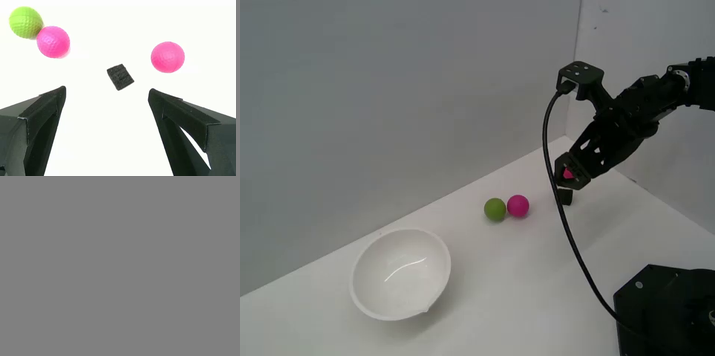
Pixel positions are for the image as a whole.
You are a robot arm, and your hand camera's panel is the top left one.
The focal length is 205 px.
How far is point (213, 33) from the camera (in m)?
0.294
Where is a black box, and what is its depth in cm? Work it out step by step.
Pixel: (121, 77)
Edge pixels: (114, 66), (126, 86)
Size in the image = √((126 − 114)² + (86 − 66)²) = 23 px
Real size ≈ 3.0 cm
Depth = focal length × real size / size in the image = 205 × 3.0 / 23 = 26.7 cm
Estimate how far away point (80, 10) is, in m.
0.285
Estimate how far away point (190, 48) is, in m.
0.287
